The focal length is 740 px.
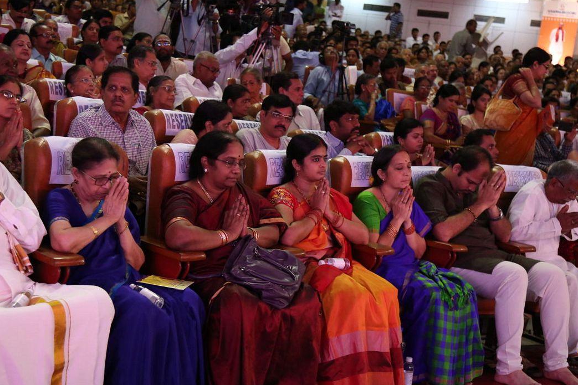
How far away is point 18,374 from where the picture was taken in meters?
2.19

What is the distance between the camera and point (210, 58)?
540 cm

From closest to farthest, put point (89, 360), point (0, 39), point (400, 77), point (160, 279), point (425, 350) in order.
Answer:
point (89, 360), point (160, 279), point (425, 350), point (0, 39), point (400, 77)

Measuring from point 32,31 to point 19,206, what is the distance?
3385mm

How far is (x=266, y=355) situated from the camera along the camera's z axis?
2.80 meters

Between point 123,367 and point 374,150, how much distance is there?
8.26 feet

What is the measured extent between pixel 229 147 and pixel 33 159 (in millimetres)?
788

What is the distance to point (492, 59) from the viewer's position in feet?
41.4

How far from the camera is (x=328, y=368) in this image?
302 centimetres

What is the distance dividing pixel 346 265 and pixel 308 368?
56 centimetres

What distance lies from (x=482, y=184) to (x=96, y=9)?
14.9 feet

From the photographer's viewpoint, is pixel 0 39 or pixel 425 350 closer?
pixel 425 350

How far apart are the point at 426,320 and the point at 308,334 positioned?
714 mm

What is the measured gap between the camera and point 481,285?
372 cm

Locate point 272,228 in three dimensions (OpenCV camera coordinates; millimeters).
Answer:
(-73, 158, 3224)

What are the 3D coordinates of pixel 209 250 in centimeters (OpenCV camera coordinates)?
(-33, 24, 303)

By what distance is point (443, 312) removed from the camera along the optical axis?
334cm

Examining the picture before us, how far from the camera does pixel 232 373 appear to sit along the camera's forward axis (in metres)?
2.71

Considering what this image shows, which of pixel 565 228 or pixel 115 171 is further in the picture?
pixel 565 228

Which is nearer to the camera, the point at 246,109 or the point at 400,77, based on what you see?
the point at 246,109

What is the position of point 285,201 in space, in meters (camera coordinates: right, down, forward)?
(-0.02, 0.04, 3.41)

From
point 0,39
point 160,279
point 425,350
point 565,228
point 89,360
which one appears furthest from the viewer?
point 0,39

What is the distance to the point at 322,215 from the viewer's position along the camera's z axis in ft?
11.2
